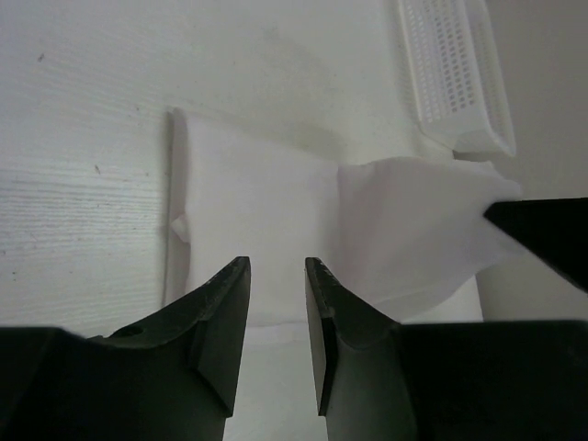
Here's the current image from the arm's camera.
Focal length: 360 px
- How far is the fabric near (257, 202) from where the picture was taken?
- 29.3 cm.
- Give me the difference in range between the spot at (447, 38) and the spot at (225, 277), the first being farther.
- 43.6 cm.
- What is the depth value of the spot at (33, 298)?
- 17.3 cm.
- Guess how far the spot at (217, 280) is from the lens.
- 11.4 cm.
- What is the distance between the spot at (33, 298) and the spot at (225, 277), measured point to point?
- 11.9 cm.
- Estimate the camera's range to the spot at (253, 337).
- 26.7 cm.
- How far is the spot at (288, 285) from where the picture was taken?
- 30.4 cm.
